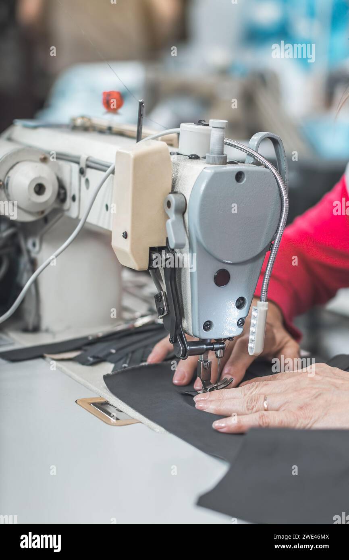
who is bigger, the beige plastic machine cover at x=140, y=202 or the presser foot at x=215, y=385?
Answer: The beige plastic machine cover, in real size.
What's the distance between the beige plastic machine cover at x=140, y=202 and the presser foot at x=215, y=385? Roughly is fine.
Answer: It comes to 198 millimeters.
